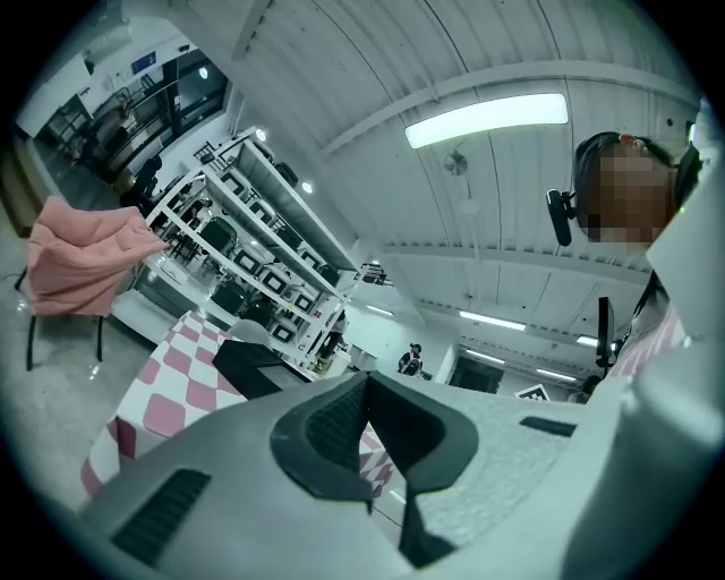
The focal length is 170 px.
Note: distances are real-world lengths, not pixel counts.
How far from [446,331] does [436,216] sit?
3.619 m

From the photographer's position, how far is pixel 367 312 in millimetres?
6351

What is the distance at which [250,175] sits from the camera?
142.6cm

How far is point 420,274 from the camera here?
3.525 m

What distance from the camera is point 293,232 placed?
174.2 cm

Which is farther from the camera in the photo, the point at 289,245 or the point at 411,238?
the point at 411,238

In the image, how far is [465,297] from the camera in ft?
10.818

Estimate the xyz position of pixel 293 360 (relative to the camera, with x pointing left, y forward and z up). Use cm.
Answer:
(89.6, 200.2, -90.7)

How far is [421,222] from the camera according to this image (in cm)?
234.4

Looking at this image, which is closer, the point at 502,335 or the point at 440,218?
the point at 440,218

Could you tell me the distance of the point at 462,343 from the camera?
482.6cm

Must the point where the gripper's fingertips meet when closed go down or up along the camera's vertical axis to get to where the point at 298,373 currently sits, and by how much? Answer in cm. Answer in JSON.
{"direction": "down", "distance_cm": 23.7}

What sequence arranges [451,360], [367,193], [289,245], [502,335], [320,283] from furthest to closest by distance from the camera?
[451,360]
[502,335]
[367,193]
[320,283]
[289,245]

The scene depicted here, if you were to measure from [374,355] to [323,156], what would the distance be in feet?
17.239

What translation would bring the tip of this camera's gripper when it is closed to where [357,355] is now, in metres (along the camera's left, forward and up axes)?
(0.246, 5.524, -2.186)

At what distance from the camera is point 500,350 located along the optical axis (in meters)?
4.288

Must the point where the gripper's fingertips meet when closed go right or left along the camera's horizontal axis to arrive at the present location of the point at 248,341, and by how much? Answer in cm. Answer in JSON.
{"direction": "left", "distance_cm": 74.5}

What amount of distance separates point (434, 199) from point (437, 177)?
12.47 inches

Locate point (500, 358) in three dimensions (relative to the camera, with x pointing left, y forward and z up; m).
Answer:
(-4.061, 4.141, -2.064)

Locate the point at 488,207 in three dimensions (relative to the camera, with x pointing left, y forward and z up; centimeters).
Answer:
(-141.8, 159.5, 93.6)

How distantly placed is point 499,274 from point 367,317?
15.065 feet

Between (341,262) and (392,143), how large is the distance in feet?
5.117

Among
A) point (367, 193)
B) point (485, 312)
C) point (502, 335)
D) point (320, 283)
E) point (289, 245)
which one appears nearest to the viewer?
point (289, 245)

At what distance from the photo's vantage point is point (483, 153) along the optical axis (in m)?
1.157

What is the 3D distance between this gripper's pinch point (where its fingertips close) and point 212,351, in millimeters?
573

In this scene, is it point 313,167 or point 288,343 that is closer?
point 288,343

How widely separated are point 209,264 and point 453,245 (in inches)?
331.48
